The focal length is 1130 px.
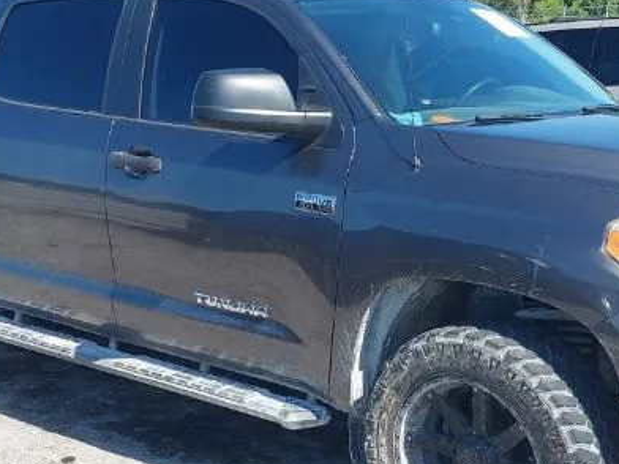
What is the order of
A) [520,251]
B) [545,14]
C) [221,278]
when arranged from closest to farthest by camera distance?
[520,251], [221,278], [545,14]

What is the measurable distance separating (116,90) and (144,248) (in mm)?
676

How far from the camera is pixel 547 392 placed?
131 inches

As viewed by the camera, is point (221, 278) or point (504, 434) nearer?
point (504, 434)

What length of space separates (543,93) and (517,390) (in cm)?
149

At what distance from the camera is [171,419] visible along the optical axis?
5.28 metres

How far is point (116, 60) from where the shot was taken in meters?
4.63

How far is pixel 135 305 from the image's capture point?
177 inches

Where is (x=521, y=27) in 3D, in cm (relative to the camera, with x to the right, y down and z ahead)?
(95, -91, 507)

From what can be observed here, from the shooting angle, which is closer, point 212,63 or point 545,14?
point 212,63

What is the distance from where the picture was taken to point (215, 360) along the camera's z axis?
14.0 feet

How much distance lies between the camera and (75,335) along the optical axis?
5.07 metres

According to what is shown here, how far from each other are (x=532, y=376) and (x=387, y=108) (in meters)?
1.08

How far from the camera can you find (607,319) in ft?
10.5

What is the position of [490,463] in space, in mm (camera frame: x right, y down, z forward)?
(574, 734, 3530)

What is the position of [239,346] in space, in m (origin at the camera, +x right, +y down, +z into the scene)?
(-0.26, 0.42, 4.15)

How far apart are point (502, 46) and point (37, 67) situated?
2.00m

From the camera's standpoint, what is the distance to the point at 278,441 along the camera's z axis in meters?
5.00

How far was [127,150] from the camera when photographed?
174 inches

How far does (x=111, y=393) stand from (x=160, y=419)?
0.51 m

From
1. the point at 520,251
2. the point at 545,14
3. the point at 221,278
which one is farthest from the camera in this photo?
the point at 545,14

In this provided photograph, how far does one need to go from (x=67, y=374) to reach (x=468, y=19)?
2.87 m

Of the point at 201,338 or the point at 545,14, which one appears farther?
the point at 545,14
